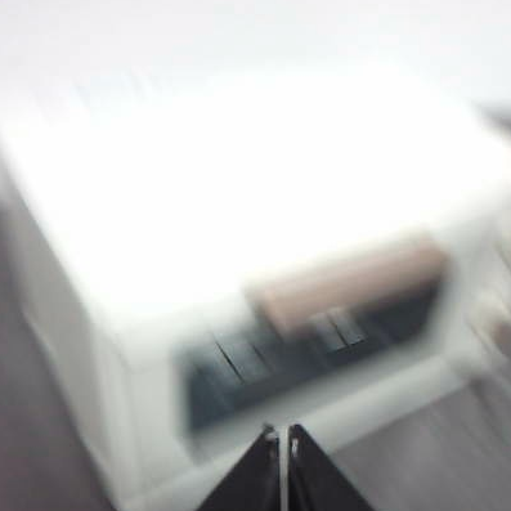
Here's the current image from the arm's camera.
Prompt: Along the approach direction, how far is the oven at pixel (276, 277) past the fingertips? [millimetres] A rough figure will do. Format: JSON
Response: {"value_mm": 191}

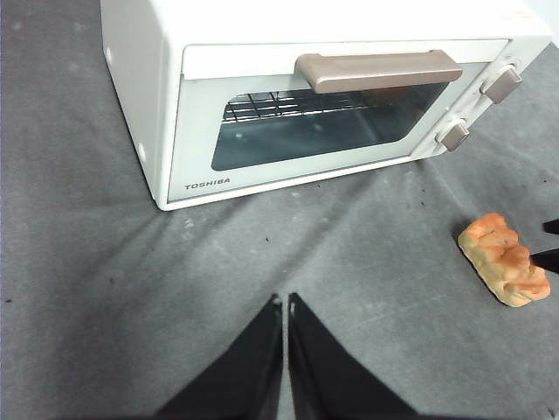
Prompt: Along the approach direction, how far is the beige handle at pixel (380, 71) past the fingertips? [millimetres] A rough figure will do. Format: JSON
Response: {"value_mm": 170}

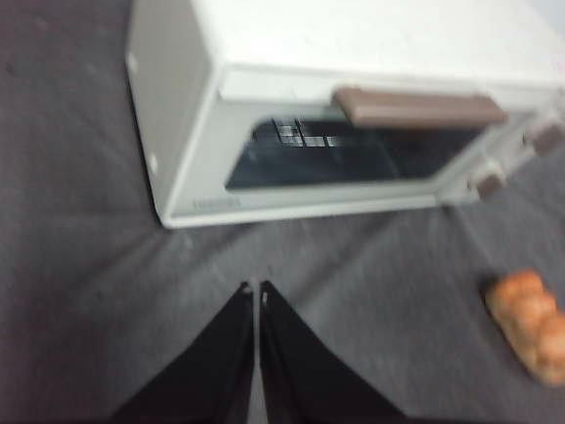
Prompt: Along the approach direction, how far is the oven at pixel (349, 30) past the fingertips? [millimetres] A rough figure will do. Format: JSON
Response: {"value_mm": 190}

